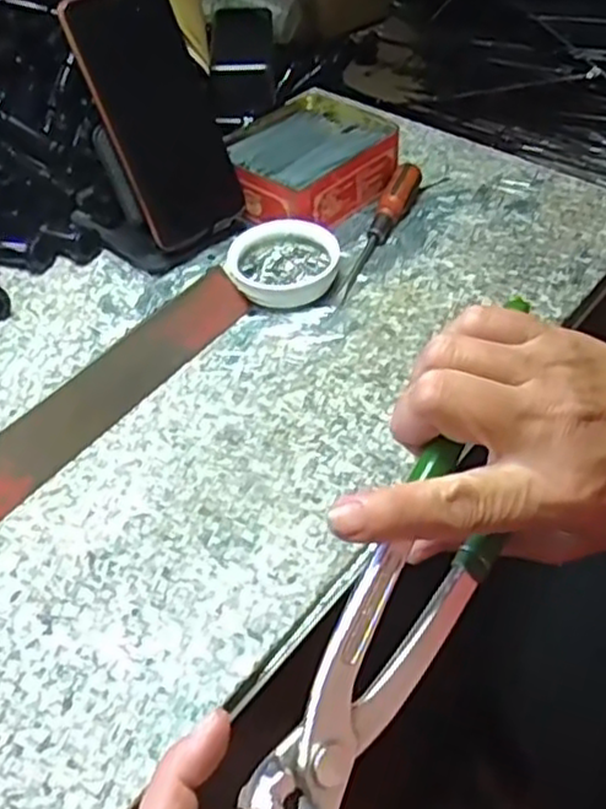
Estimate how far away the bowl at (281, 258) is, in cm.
52.3
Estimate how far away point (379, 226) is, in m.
0.55
